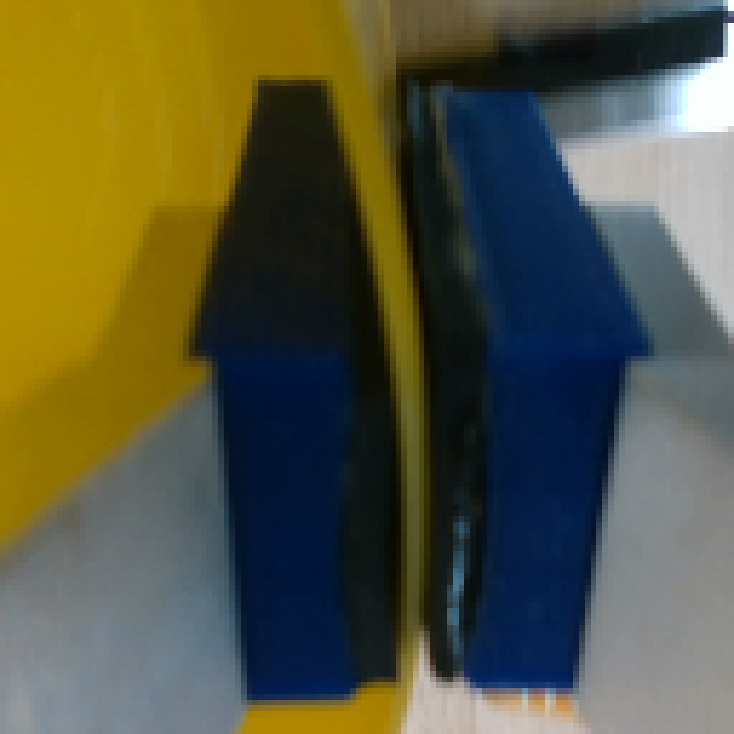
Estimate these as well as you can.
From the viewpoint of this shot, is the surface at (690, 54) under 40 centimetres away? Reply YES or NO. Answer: YES.
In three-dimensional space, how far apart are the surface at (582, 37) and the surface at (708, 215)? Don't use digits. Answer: Eight centimetres.
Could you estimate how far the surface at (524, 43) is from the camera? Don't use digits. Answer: Thirty-one centimetres.
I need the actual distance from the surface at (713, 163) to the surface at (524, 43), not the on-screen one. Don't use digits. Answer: Nine centimetres.
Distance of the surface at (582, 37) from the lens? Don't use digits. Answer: Thirty-one centimetres.
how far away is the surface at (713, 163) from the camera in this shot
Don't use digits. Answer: Thirty-two centimetres.
